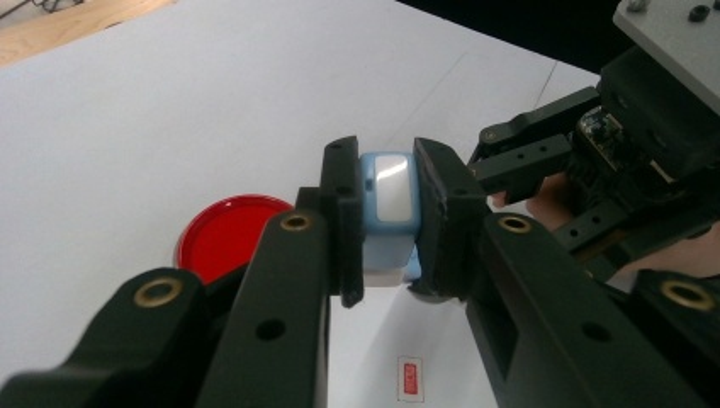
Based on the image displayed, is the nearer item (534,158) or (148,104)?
(534,158)

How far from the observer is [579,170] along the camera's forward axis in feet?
0.522

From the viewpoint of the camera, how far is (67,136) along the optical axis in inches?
10.28

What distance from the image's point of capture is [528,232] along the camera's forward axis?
0.076 m

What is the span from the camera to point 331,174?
0.313 ft

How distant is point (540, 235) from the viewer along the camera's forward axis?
0.246 ft

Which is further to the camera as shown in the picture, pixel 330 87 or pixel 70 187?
pixel 330 87

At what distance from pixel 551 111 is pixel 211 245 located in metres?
0.186

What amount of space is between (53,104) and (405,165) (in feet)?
1.016

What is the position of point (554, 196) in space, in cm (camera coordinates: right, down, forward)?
(9.8, -0.3, 18.3)

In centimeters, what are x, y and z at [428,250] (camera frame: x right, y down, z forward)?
(1.8, 1.2, 9.4)

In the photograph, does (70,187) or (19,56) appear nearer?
(70,187)

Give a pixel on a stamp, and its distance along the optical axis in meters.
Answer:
[388, 199], 0.102 meters

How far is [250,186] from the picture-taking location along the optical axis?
254 mm

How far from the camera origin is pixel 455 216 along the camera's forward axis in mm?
84

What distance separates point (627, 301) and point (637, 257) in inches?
3.39

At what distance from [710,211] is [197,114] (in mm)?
312

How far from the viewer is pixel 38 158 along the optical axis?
24.6cm
